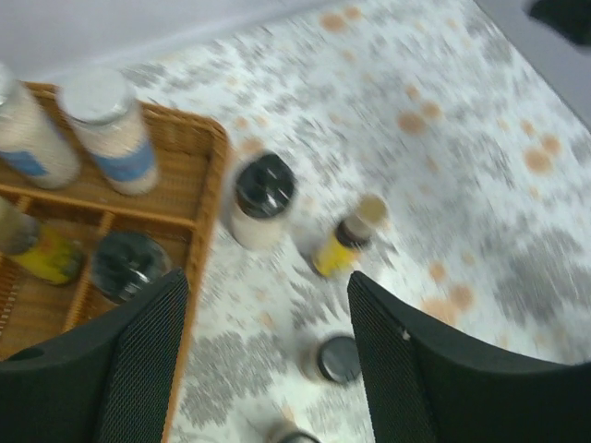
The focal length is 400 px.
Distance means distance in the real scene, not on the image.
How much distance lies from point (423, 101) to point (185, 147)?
340 mm

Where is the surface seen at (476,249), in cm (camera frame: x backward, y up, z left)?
(-49.8, -3.5, -22.1)

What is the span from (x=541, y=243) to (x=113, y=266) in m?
0.501

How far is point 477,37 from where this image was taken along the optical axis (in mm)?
642

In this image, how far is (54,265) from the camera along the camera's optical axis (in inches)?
13.77

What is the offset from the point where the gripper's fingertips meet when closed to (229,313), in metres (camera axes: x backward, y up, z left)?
(-0.274, -0.078, 0.061)

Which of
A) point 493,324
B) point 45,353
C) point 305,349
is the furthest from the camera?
point 493,324

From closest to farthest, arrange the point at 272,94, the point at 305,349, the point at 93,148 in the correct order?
the point at 93,148 < the point at 305,349 < the point at 272,94

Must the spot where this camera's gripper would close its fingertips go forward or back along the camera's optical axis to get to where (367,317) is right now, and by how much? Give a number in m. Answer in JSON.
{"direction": "back", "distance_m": 0.028}

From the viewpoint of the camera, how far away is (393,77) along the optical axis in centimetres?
58.4

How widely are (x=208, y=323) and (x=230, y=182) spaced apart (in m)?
0.170

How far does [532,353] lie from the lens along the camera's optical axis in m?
0.458

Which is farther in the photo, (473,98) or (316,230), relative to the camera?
(473,98)

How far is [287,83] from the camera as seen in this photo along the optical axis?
55.2 centimetres

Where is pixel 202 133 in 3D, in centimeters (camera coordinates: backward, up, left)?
(-44.3, 9.9, 10.5)

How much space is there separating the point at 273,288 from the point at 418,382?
366 mm

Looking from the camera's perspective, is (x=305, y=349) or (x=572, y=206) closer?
(x=305, y=349)

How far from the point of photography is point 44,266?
1.114 feet

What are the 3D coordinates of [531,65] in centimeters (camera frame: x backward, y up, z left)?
(-63.6, 24.4, -36.7)

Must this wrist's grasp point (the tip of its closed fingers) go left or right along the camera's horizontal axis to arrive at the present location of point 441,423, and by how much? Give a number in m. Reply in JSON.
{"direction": "right", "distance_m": 0.036}

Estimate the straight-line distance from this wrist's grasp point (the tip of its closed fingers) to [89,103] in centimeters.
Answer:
25.5

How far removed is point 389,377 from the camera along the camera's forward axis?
0.099m

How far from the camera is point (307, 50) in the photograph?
0.581 m

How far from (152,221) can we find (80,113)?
12.6 centimetres

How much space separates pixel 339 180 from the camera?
0.505 m

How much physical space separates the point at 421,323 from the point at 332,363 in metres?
0.240

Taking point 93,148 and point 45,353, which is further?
point 93,148
